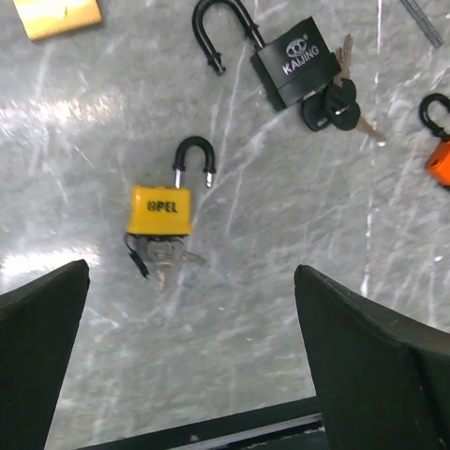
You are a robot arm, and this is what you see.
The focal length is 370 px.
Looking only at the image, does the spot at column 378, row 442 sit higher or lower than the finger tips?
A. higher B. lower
B. lower
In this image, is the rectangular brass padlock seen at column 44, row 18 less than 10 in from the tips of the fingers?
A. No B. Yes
B. Yes
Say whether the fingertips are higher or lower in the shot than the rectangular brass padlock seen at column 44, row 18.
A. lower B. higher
A. lower
